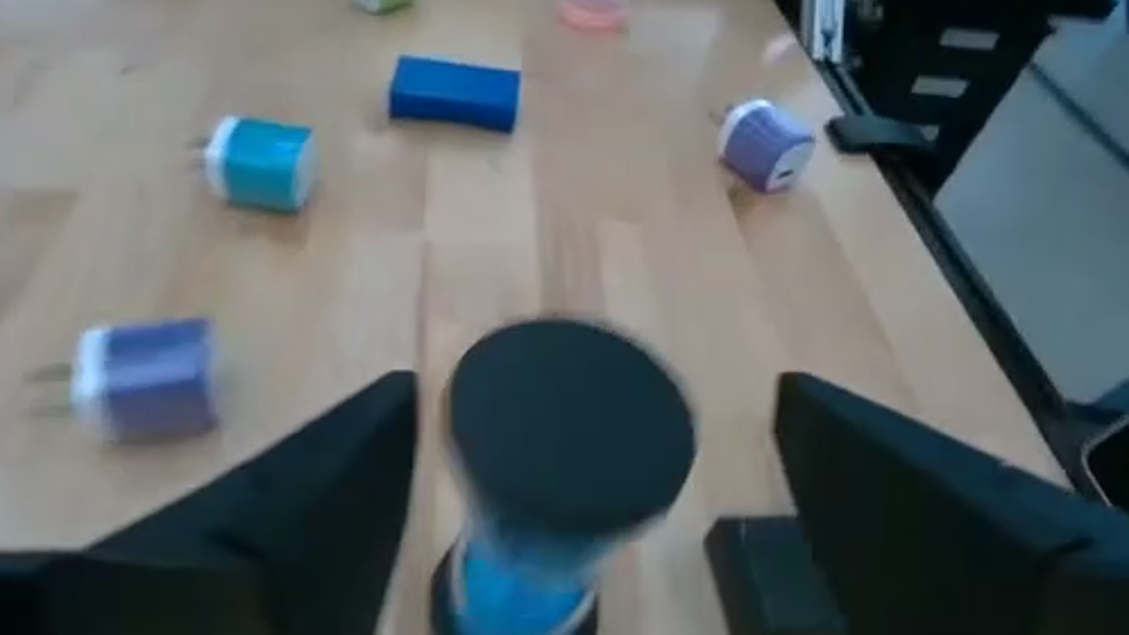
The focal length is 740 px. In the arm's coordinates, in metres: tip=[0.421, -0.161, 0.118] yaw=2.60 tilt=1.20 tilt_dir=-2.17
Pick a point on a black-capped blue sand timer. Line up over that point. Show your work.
Black-capped blue sand timer: pixel (563, 463)
Where the gripper would land: (571, 465)
Gap right in the image ≈ -0.001 m
Gap up in the image ≈ 0.000 m
Image right, in the arm's axes = (cos(yaw), sin(yaw)) = (cos(2.60), sin(2.60)) = (-0.857, 0.516)
Image up, in the arm's axes = (-sin(yaw), cos(yaw)) = (-0.516, -0.857)
Move = gap right × image right + gap up × image up = -0.001 × (-0.857, 0.516) + 0.000 × (-0.516, -0.857) = (0.001, -0.001) m
New position = tip + move = (0.421, -0.161) + (0.001, -0.001) = (0.422, -0.162) m
Distance to move = √(0.001² + (-0.001)²) = 0.001 m
Lined up before moving (within 0.02 m)? 0.001 < 0.02, so yes
